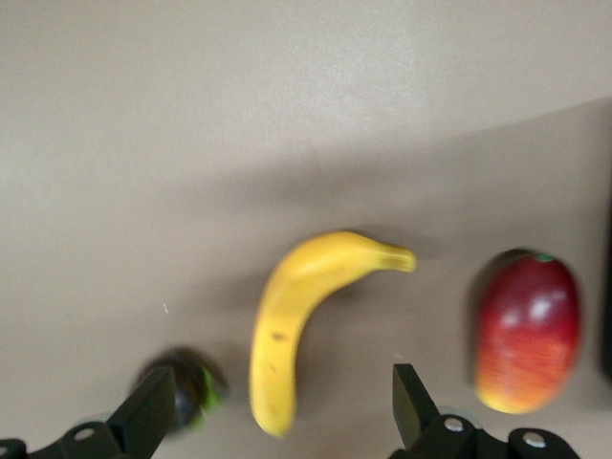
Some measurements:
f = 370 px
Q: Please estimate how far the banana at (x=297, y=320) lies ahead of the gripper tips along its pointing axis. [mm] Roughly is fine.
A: 97 mm
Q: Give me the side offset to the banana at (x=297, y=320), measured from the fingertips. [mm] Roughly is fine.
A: 2 mm to the right
